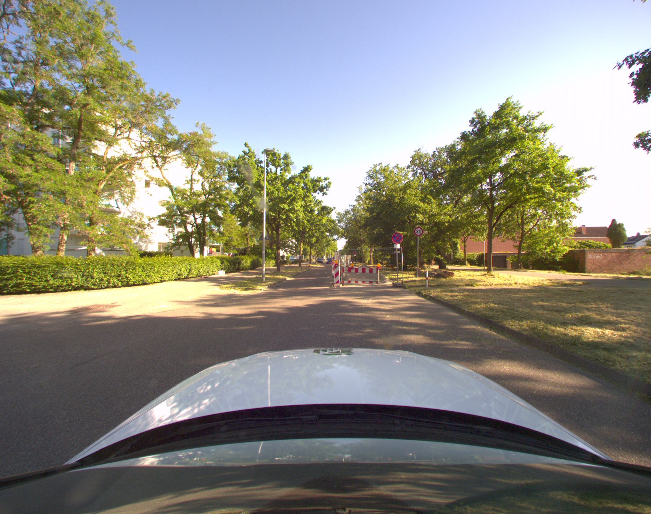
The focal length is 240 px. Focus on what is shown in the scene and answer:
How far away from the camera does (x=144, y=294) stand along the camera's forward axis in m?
10.7

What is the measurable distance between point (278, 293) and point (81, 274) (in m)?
8.89

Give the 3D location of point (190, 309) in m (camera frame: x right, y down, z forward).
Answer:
(-4.65, 1.76, 8.08)

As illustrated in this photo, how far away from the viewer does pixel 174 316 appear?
6854 mm

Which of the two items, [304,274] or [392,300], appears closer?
[392,300]

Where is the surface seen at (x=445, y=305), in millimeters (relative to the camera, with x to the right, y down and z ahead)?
(3667, 1577, 7767)

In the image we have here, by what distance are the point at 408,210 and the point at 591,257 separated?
57.2ft

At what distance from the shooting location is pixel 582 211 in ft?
65.3

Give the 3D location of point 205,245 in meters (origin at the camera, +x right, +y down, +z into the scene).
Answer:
(-13.41, -1.06, 26.13)

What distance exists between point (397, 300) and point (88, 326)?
8793mm

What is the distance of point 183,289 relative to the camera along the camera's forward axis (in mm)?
12326

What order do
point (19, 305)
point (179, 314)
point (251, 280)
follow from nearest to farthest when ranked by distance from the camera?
point (179, 314)
point (19, 305)
point (251, 280)

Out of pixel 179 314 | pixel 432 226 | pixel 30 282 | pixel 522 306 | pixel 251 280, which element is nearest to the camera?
pixel 522 306

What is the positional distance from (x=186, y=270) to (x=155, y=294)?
585 centimetres

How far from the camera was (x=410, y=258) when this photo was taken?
85.1ft

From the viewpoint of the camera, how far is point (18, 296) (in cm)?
993

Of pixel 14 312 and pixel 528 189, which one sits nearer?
pixel 14 312

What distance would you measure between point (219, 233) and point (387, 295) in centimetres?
2335

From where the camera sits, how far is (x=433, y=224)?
21.7 m

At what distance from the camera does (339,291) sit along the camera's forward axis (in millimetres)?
10959

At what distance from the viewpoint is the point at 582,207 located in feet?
64.7

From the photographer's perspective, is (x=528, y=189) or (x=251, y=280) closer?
(x=528, y=189)

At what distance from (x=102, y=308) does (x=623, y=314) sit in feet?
45.8
